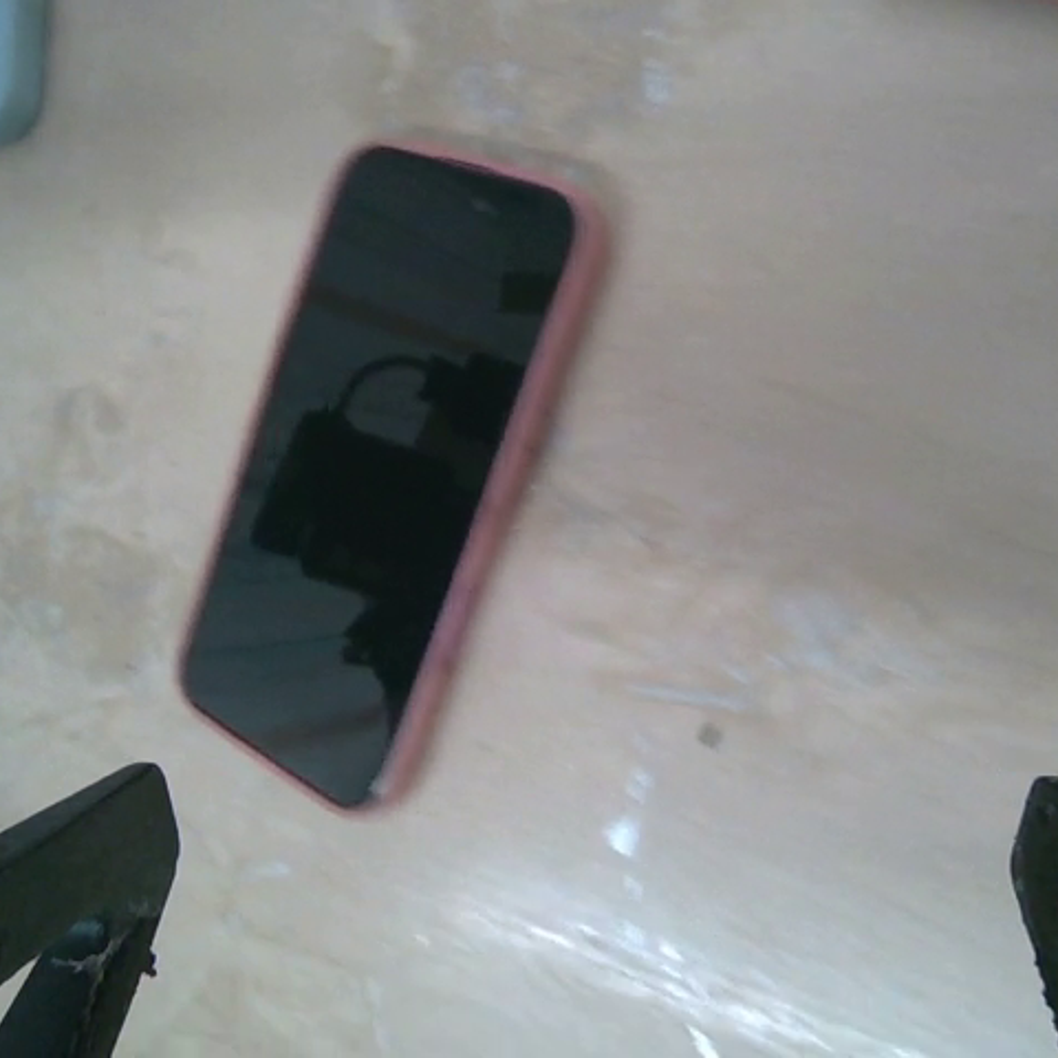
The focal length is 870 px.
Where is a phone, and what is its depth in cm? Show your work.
Position in the image: (452, 270)
Edge pixels: (280, 766), (490, 160)
Apparent size = sqrt((490 - 280)**2 + (766 - 160)**2) = 641 px
Actual size ~ 14.8 cm
Distance = focal length * actual size / apparent size = 870 * 14.8 / 641 = 20.1 cm
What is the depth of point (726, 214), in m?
0.18
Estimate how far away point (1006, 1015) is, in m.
0.15
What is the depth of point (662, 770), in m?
0.18
